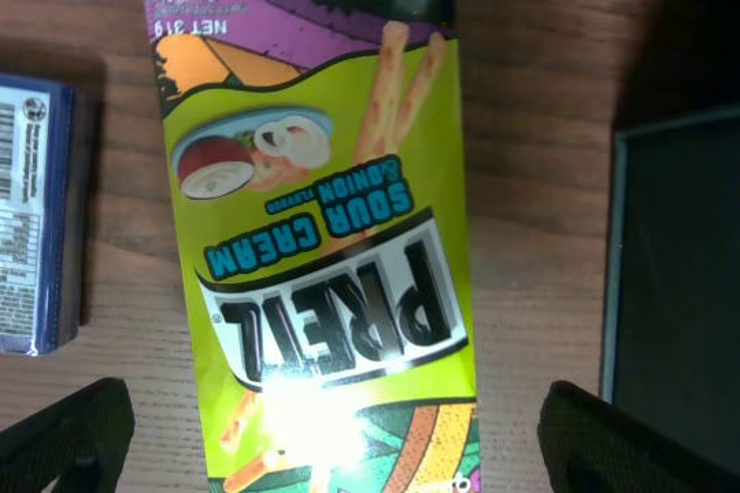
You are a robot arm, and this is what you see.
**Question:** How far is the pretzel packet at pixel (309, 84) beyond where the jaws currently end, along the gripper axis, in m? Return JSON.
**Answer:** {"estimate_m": 0.04}

